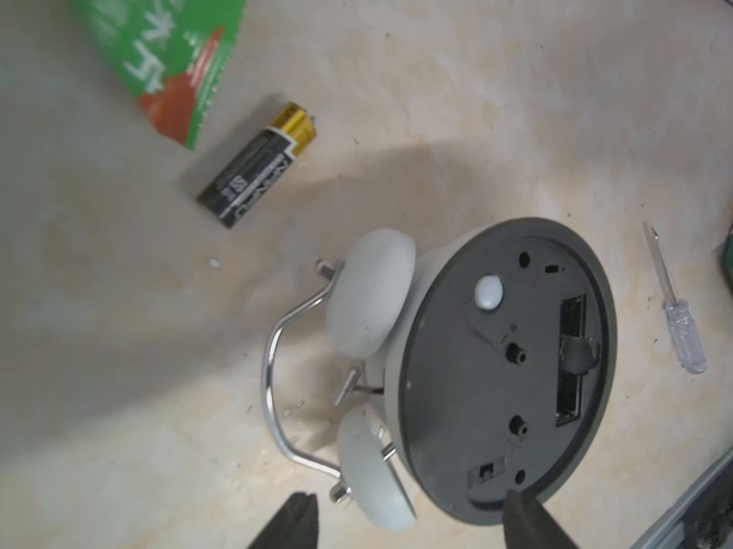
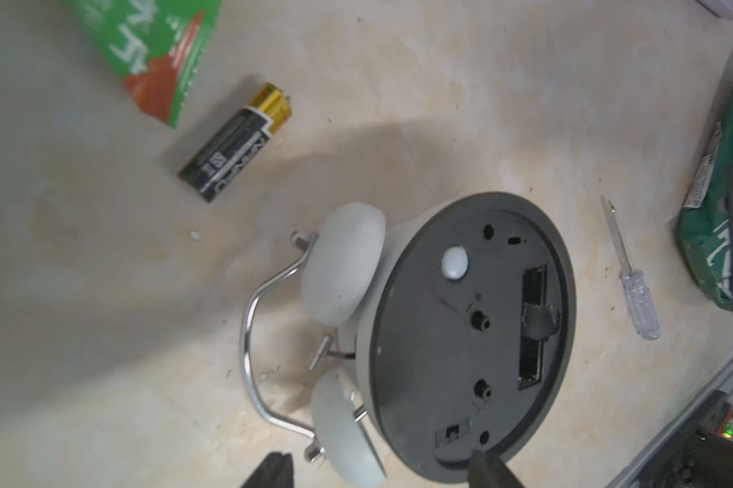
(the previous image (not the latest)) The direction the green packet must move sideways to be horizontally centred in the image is right.
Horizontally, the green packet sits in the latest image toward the left.
